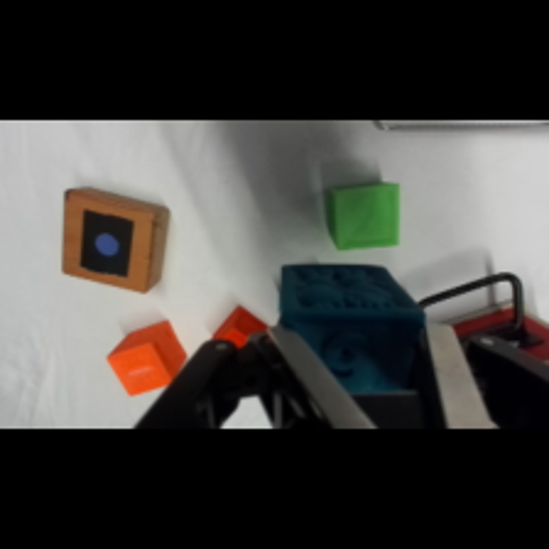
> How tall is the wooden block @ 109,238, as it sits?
3.8 cm.
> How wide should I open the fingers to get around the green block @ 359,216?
6.0 cm.
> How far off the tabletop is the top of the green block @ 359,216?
4.9 cm.
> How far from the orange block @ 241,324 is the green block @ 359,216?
16.3 cm.
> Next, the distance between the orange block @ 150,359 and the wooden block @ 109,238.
13.2 cm.
